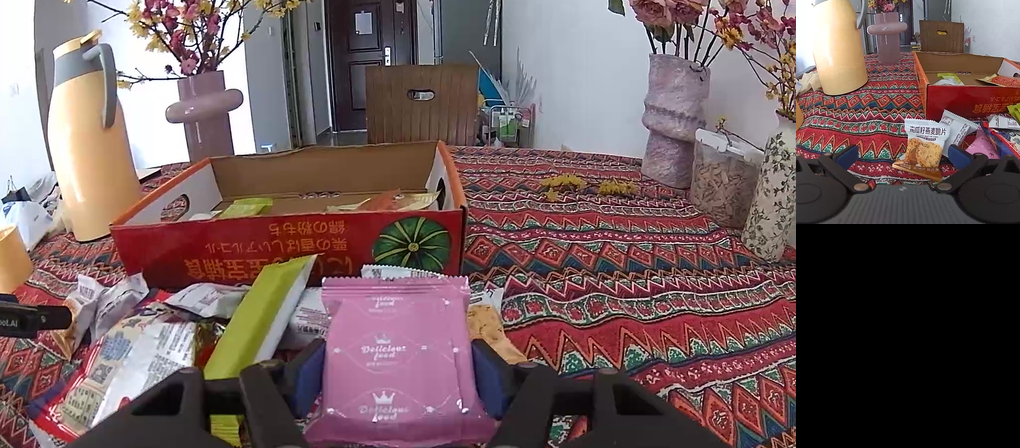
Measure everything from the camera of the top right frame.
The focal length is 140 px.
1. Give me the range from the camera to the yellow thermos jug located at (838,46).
275 millimeters.
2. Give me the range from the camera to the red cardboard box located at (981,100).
222 millimeters.
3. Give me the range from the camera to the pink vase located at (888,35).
447 millimeters.
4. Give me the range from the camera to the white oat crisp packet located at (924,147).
171 millimeters.
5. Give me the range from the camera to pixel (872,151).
197 millimeters.
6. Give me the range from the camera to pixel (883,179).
157 millimeters.
